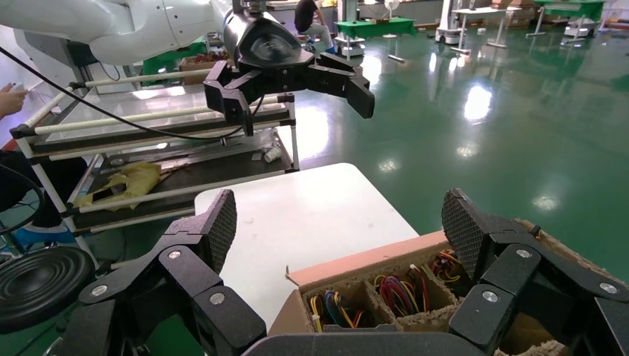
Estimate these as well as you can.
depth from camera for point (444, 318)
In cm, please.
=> About 39.9 cm.
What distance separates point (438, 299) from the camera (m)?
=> About 0.447 m.
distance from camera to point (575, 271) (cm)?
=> About 9.3 cm.
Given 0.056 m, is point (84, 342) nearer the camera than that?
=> No.
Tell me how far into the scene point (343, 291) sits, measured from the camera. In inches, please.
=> About 17.6 in.
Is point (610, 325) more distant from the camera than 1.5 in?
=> Yes.
